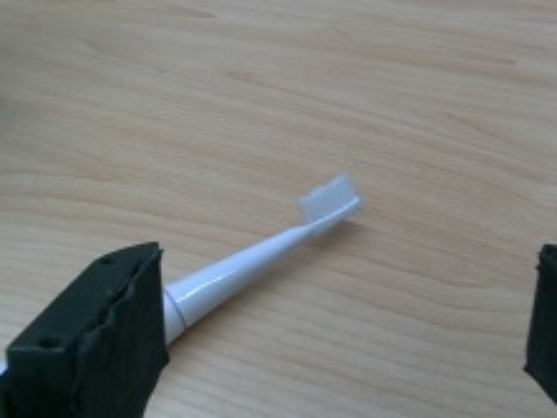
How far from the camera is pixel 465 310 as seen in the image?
0.614ft

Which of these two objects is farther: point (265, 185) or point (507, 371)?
point (265, 185)

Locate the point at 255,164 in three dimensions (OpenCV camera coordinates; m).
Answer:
(-0.010, -0.019, 0.245)

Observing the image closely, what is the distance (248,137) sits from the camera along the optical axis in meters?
0.259

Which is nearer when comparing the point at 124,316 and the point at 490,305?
the point at 124,316

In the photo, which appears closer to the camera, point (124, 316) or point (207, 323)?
point (124, 316)

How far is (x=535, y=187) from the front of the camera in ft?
0.745

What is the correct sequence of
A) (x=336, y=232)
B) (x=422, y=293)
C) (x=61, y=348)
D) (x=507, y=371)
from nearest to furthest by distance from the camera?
1. (x=61, y=348)
2. (x=507, y=371)
3. (x=422, y=293)
4. (x=336, y=232)

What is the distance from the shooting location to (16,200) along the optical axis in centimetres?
23.9

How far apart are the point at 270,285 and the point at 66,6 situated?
0.259m

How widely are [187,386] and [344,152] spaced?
0.411 feet

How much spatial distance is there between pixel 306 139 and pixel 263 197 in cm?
4.1

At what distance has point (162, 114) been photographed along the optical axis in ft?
0.903

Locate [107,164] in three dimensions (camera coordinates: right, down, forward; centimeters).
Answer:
(-7.7, -1.9, 25.1)

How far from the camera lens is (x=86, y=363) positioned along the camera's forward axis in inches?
2.61

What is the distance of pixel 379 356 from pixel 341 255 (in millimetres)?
44

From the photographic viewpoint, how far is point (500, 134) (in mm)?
251

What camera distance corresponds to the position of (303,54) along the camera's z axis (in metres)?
0.306

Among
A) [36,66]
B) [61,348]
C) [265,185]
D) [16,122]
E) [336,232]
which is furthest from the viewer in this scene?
[36,66]

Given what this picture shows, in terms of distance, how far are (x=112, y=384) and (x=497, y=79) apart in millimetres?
264

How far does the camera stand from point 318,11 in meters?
0.340

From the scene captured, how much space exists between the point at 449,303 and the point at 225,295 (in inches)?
3.09

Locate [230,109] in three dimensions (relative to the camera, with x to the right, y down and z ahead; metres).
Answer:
(-0.023, -0.049, 0.274)
